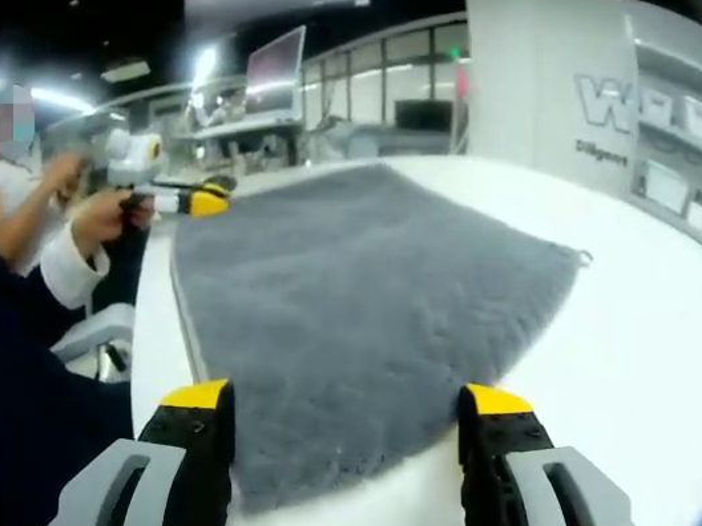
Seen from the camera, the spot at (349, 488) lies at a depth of 8 centimeters.
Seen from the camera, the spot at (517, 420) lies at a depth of 7 centimeters.
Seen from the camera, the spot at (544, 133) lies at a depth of 191 centimeters.
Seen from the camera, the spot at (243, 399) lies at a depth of 12 centimeters.
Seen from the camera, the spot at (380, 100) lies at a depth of 400 centimeters.
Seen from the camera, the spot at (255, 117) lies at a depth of 72 centimeters.
